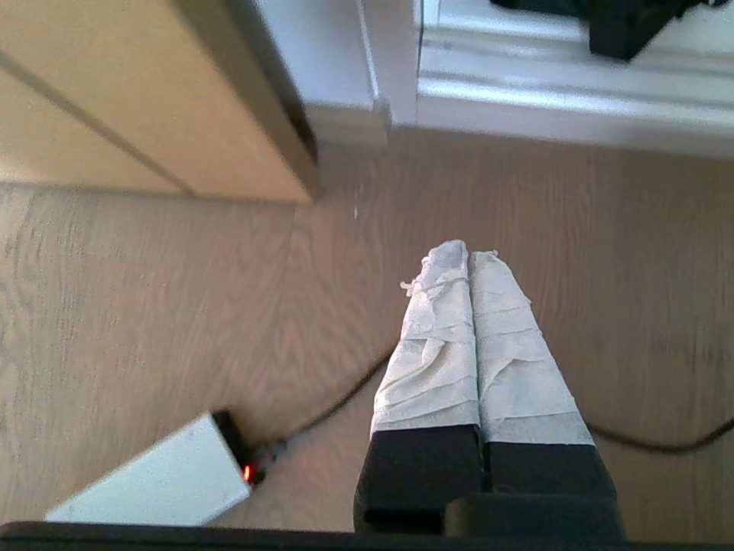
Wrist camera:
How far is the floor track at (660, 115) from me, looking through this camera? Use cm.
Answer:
57.6 centimeters
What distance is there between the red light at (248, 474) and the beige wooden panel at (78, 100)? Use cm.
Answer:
41.7 centimeters
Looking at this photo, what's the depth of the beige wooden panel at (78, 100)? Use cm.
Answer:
42.7 centimeters
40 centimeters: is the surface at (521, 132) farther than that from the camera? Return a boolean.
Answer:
true
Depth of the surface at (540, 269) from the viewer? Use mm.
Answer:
625 millimeters
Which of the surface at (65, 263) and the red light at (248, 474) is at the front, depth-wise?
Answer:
the red light at (248, 474)
